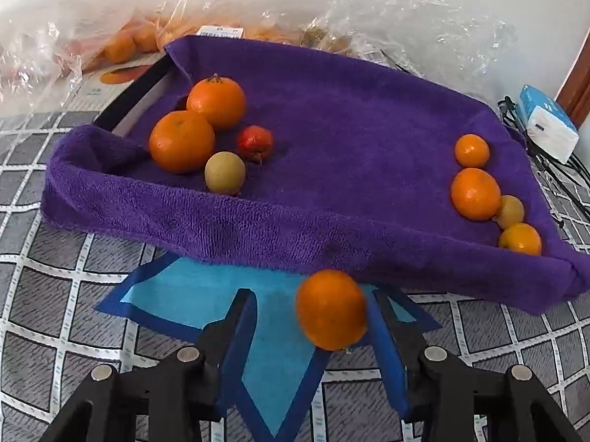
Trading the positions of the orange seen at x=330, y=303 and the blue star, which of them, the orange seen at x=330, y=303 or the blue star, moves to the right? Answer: the blue star
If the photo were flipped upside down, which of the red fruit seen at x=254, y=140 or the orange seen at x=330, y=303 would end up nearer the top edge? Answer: the orange
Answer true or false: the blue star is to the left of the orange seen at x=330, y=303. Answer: true
